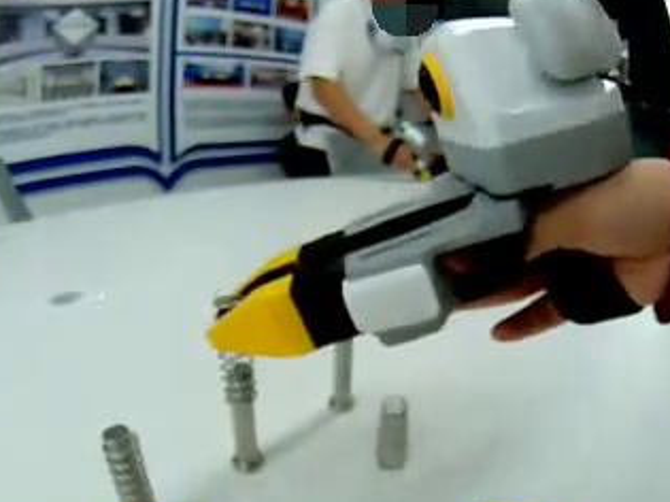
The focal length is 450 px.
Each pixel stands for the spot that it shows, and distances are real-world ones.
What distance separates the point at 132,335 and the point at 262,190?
852 mm

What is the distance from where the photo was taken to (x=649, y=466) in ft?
0.652

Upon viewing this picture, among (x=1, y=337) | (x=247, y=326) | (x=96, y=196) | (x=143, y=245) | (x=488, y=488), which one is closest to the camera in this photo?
(x=247, y=326)

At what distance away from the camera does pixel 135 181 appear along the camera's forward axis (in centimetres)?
213.5

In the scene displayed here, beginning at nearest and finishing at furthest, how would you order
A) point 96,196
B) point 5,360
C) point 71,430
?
point 71,430 → point 5,360 → point 96,196

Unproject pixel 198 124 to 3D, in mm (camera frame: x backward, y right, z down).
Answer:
(-2305, -728, -697)

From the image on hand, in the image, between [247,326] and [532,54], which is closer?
[532,54]

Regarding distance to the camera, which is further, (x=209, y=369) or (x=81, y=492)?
(x=209, y=369)

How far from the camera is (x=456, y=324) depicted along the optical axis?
15.62 inches

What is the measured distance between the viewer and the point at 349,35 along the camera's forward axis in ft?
4.773

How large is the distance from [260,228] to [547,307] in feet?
1.968

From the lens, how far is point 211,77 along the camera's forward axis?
7.482 feet

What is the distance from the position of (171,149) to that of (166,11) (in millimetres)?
753

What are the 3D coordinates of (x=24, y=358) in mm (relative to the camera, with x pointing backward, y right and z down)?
(-302, -258, 82)

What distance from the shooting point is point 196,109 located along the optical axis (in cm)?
227.2

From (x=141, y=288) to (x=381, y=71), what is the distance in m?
1.368

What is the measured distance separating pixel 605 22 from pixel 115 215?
36.20 inches

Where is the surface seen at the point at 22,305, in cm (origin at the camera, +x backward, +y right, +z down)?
(-40.5, -34.1, 4.9)

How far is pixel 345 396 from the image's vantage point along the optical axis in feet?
0.876

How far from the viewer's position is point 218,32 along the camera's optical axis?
2.226 metres

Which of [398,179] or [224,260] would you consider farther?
[398,179]

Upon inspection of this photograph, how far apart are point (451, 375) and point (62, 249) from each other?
1.975ft

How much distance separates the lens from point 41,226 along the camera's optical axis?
0.802 meters
